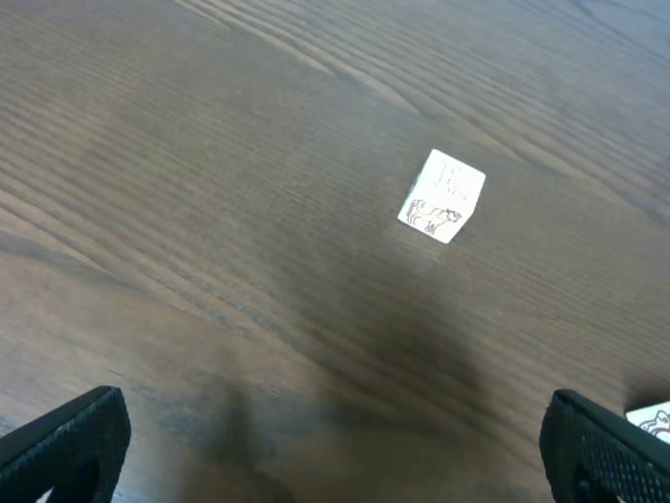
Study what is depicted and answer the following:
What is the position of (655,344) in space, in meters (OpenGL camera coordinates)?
(0.170, -0.049, -0.239)

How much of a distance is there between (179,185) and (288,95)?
91 millimetres

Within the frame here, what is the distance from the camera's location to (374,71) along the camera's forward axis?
0.985 ft

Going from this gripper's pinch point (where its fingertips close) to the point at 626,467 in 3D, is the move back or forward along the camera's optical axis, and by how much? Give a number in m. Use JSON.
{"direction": "back", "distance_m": 0.026}

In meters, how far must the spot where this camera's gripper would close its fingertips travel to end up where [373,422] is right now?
0.099

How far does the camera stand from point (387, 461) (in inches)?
7.07

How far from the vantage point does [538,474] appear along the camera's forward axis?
0.625 feet

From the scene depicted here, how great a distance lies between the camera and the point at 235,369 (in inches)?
7.25

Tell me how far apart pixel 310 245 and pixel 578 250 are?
15.7cm

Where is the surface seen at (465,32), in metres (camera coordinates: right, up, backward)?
(0.101, 0.169, -0.350)

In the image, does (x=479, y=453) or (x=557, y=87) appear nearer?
(x=479, y=453)

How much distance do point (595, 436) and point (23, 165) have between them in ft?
0.792

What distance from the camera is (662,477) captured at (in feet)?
0.204

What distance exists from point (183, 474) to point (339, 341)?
3.13 inches

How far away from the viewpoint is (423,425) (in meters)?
0.190

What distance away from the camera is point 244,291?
202 mm

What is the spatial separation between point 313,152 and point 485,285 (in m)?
0.116

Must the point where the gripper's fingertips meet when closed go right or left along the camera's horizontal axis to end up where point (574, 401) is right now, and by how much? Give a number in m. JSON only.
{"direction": "right", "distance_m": 0.047}

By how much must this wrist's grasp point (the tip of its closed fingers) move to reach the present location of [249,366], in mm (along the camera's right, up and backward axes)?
(-34, -13, -91)

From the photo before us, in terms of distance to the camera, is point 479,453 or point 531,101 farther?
point 531,101

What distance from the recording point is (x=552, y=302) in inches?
9.35

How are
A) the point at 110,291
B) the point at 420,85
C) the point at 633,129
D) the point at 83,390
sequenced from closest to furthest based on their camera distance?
the point at 83,390 → the point at 110,291 → the point at 420,85 → the point at 633,129

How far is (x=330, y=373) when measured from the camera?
7.56 inches

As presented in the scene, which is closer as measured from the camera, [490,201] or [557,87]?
[490,201]

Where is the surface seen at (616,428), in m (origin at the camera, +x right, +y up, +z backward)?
(0.047, -0.029, -0.075)

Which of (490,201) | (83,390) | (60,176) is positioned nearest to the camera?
(83,390)

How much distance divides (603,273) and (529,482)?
0.130 metres
